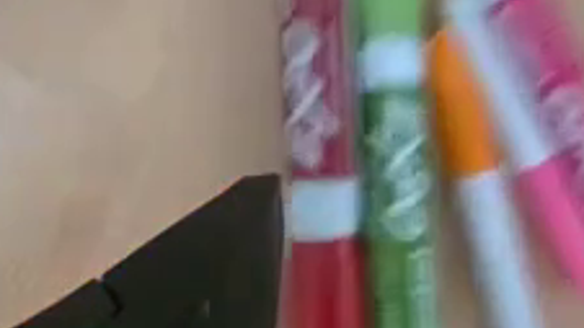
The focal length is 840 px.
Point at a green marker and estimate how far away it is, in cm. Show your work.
Position in the image: (394, 153)
Edge pixels: (362, 188), (432, 186)
Size in pixels = sqrt((432 - 362)^2 + (188 - 186)^2) = 70 px
True size: about 1.7 cm
Depth = focal length * true size / size in pixels = 840 * 1.7 / 70 = 20.4 cm
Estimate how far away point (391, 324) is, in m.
0.196
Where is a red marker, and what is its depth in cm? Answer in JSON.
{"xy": [316, 89], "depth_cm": 20.0}
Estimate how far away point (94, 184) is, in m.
0.190
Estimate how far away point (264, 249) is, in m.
0.092
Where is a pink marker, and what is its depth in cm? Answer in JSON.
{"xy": [556, 89], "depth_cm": 21.8}
